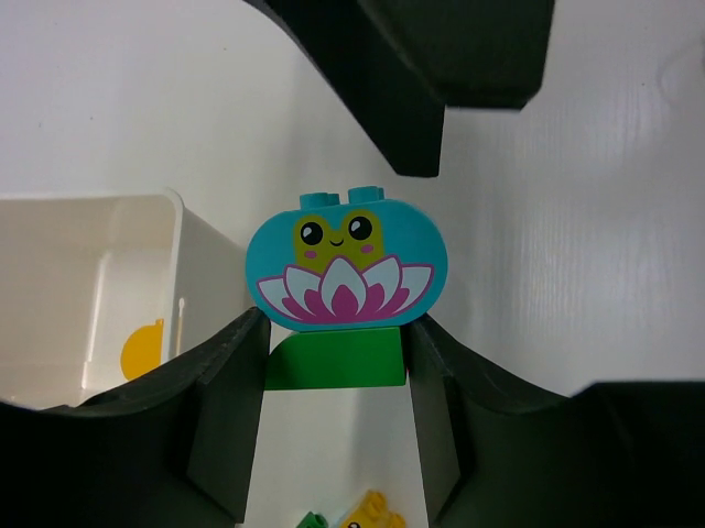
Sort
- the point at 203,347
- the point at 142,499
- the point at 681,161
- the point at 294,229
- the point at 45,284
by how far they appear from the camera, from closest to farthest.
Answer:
the point at 142,499
the point at 203,347
the point at 294,229
the point at 681,161
the point at 45,284

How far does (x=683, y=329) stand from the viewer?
240 mm

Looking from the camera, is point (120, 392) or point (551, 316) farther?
point (551, 316)

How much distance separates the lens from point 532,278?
26.2 cm

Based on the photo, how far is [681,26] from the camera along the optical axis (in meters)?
0.27

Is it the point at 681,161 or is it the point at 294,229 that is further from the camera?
the point at 681,161

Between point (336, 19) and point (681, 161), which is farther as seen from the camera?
point (681, 161)

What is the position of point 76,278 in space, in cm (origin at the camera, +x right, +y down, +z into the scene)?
(-20.6, 1.1, 31.5)

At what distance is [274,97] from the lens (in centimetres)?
32.4

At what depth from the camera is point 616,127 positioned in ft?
0.87

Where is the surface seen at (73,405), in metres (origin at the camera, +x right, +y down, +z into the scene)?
(-0.202, 0.101, 0.304)

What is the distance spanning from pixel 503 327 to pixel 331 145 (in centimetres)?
16.9

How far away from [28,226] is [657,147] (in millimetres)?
394

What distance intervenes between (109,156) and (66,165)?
0.04 meters

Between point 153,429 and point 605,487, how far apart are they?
6.1 centimetres

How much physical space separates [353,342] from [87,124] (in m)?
0.35

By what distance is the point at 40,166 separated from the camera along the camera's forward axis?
0.36 metres

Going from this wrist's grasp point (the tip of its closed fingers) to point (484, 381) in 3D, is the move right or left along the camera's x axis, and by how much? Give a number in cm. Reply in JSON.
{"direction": "right", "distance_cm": 3.1}

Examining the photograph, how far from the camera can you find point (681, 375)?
23.6 centimetres

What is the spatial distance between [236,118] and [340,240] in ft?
0.80

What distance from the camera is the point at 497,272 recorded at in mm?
267

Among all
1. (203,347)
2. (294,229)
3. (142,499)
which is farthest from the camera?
(294,229)

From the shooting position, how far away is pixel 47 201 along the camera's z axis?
24.3 cm

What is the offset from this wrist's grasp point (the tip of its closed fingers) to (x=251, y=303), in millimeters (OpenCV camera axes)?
(-66, 8, 152)

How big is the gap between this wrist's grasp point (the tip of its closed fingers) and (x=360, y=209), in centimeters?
4.2

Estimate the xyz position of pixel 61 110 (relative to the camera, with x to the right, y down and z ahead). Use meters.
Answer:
(-0.256, -0.134, 0.371)

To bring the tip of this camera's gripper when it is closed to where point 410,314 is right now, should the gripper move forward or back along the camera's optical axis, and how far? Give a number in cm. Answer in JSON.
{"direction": "back", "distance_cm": 2.0}
